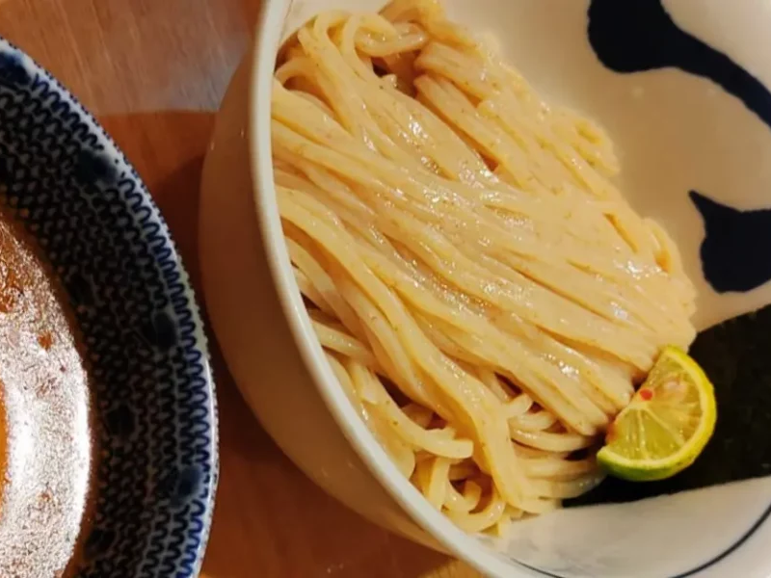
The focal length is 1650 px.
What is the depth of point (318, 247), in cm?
41.4
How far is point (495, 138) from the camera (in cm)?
45.3
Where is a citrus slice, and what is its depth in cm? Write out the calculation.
Pixel: (661, 422)
Edges: (624, 479), (700, 366)
Apparent span = sqrt((700 - 624)**2 + (479 - 366)**2) = 136 px
Actual span ~ 3.6 cm
Depth = focal length * actual span / apparent span = 1650 * 3.6 / 136 = 43.7 cm
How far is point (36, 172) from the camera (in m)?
0.392
